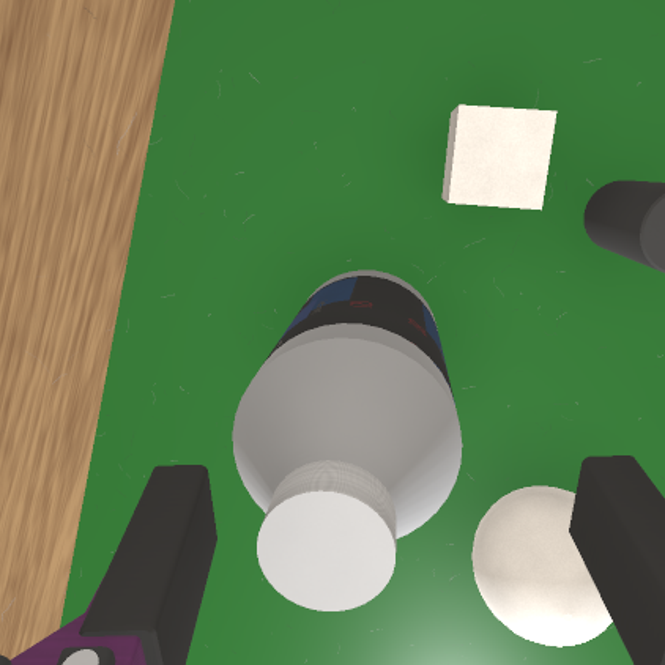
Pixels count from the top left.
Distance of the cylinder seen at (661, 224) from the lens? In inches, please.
7.3
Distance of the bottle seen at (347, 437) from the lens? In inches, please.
5.5
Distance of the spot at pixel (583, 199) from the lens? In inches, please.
9.7
